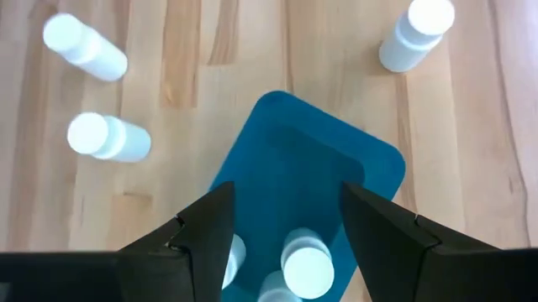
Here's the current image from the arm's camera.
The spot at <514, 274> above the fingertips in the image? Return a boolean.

false

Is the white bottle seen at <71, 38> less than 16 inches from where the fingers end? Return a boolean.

true

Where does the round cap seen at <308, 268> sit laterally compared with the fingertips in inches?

0.7 inches right

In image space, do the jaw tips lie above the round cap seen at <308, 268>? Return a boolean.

true

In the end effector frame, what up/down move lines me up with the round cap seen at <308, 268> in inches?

3.3 inches down

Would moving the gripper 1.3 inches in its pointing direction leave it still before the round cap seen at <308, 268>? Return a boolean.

true

